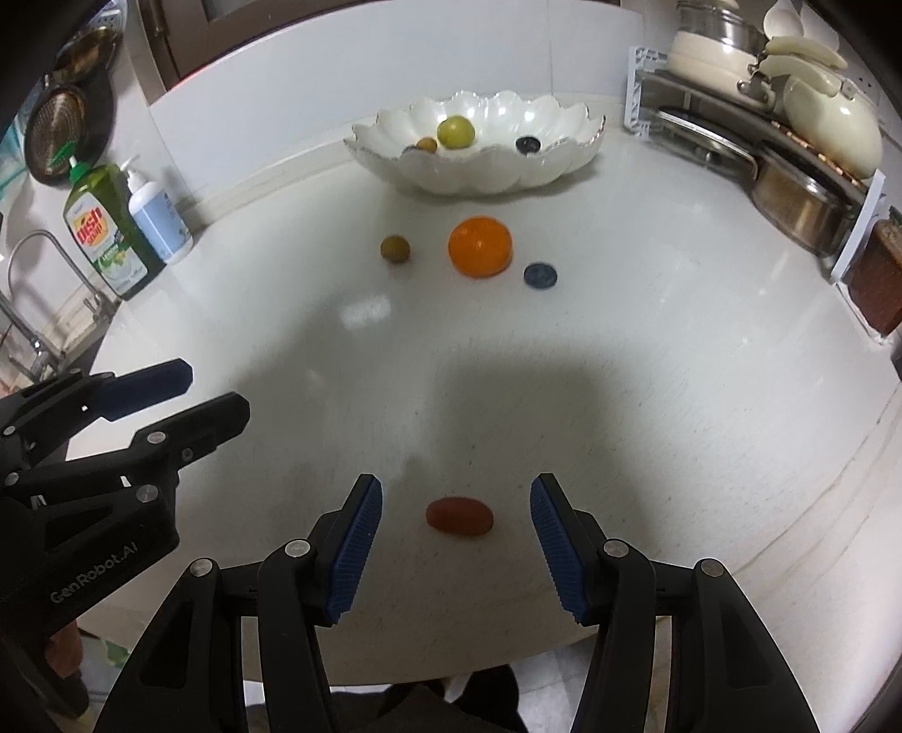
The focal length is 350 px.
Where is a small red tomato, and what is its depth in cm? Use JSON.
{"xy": [460, 515], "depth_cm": 14.6}
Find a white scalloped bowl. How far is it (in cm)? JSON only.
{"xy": [480, 169], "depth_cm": 24.2}
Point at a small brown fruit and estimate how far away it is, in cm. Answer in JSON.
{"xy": [395, 248], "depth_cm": 24.8}
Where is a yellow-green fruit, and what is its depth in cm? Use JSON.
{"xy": [455, 131], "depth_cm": 34.5}
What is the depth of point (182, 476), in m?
0.183
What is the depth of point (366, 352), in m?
0.217
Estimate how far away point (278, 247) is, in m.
0.311
